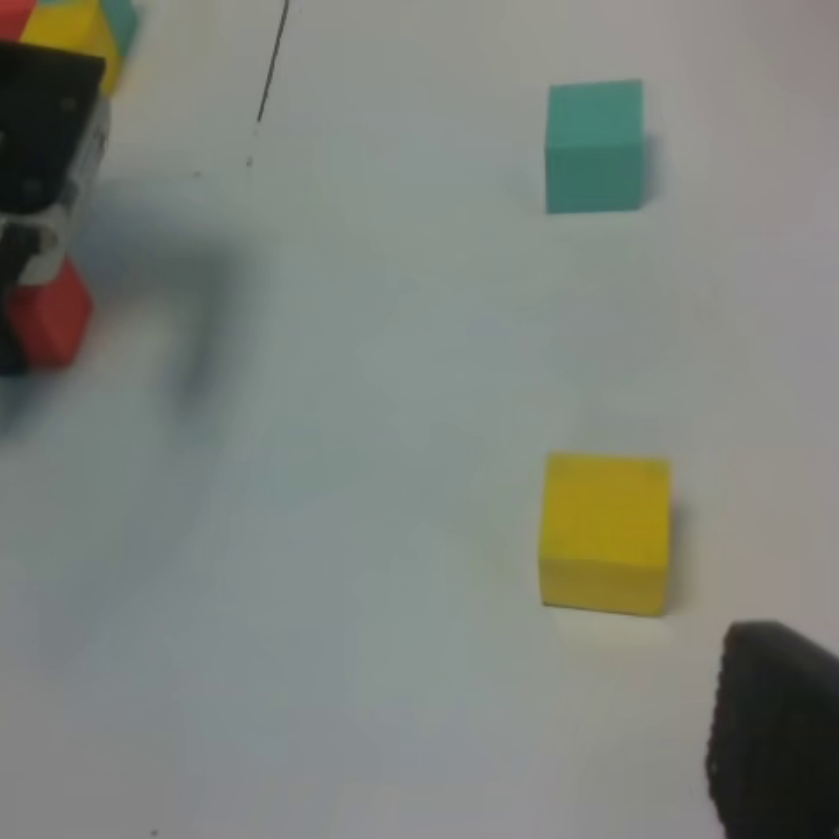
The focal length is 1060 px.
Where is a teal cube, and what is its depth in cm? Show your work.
Pixel: (596, 121)
Endpoints: (596, 84), (596, 210)
Apparent span = 210 - 84 = 126 px
Real span ≈ 5.4 cm
Distance from the camera = focal length * real span / apparent span = 1060 * 5.4 / 126 = 45.4 cm
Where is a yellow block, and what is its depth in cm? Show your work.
Pixel: (605, 525)
Endpoints: (600, 608), (611, 458)
Apparent span = sqrt((611 - 600)^2 + (608 - 458)^2) = 150 px
Real span ≈ 5.1 cm
Distance from the camera = focal length * real span / apparent span = 1060 * 5.1 / 150 = 36.0 cm
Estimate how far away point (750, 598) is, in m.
0.364
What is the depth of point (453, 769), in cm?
35.0
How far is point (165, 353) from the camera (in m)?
0.489
